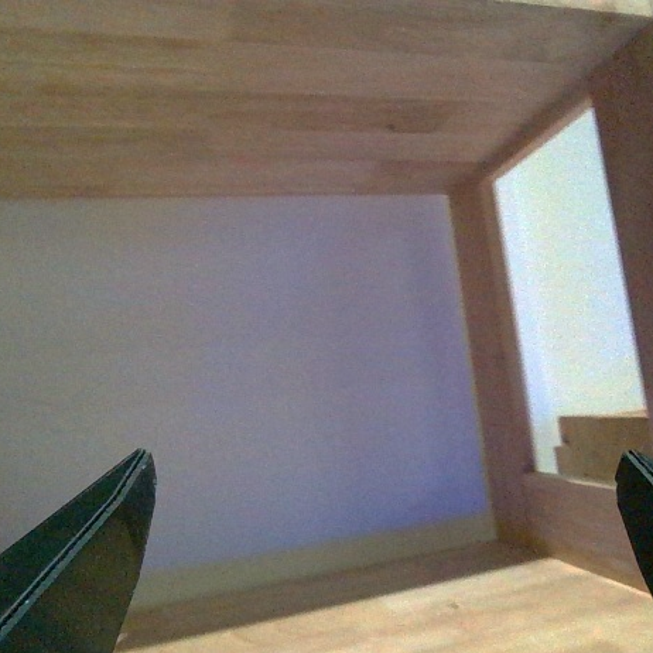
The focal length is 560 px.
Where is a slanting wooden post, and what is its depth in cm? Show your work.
Location: (499, 387)
Edges: (471, 181), (521, 543)
Size in the image = sqrt((521 - 471)^2 + (543 - 181)^2) = 365 px
Actual size: about 38.8 cm
Distance from the camera = focal length * actual size / size in the image = 560 * 38.8 / 365 = 59.5 cm
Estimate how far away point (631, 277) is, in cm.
39.7
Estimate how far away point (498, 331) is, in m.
0.602
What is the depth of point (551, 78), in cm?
41.6
